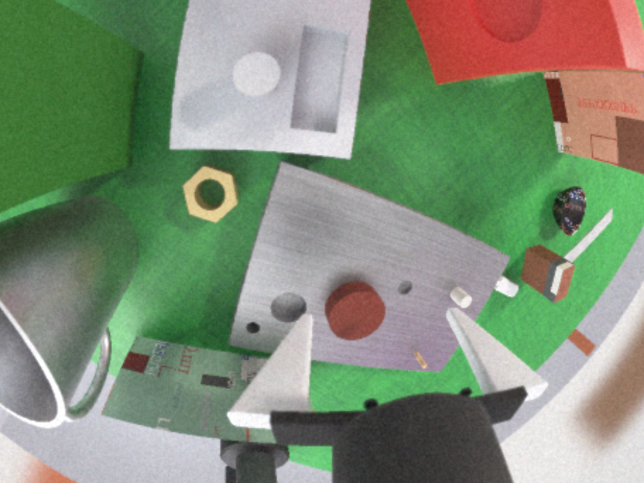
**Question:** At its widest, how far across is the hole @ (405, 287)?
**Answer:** 1.3cm

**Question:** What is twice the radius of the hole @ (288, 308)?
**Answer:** 2.6cm

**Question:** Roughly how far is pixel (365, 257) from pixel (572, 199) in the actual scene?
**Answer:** 28.1cm

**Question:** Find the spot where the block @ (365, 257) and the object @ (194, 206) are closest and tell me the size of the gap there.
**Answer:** 1.8cm

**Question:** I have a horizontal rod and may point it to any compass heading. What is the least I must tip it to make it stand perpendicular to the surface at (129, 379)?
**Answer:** 0°

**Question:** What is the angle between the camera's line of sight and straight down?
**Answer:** 23°

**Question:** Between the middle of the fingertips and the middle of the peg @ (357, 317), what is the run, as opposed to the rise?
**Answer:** 2.2cm

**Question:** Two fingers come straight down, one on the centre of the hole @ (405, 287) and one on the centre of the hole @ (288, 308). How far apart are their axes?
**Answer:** 8.9cm

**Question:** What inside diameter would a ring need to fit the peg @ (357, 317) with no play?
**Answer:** 4.2cm

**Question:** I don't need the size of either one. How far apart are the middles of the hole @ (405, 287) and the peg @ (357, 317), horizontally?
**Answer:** 4.3cm

